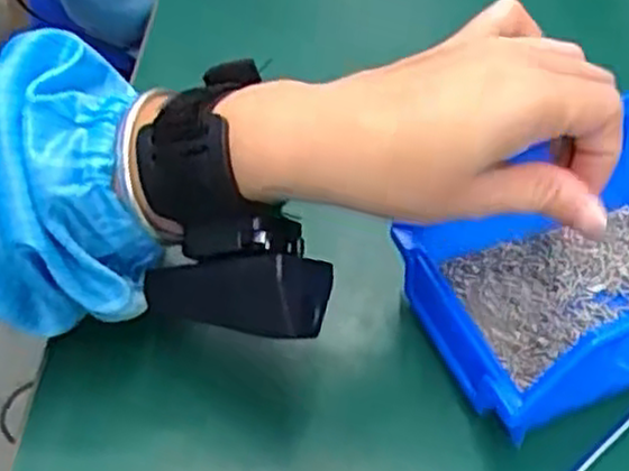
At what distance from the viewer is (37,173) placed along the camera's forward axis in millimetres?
303

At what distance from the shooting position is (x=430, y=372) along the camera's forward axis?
35.4 cm

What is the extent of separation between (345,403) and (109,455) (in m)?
0.096

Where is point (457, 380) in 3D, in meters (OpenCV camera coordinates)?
(0.059, 0.060, 0.343)

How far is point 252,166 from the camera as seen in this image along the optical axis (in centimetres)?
28.9

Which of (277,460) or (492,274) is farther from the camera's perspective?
(492,274)

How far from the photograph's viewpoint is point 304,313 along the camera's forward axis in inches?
12.23

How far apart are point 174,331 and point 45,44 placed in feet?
0.423

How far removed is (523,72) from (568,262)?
13.7 centimetres

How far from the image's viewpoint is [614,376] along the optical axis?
0.336m

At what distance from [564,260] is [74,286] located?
0.706 feet

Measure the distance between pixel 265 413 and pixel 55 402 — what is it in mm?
84

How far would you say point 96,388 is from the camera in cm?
35.2

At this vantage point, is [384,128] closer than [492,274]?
Yes

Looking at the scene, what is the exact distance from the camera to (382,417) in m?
0.348

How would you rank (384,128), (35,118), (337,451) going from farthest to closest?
(337,451) > (35,118) > (384,128)

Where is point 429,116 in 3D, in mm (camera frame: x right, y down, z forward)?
(38, -39, 273)

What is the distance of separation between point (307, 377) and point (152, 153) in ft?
0.405

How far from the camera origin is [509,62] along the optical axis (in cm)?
27.7

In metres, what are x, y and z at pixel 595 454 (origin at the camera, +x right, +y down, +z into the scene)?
(0.109, 0.085, 0.320)

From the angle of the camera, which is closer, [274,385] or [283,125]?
[283,125]

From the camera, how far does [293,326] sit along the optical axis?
31.0cm

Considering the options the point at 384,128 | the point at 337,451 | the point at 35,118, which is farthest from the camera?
the point at 337,451
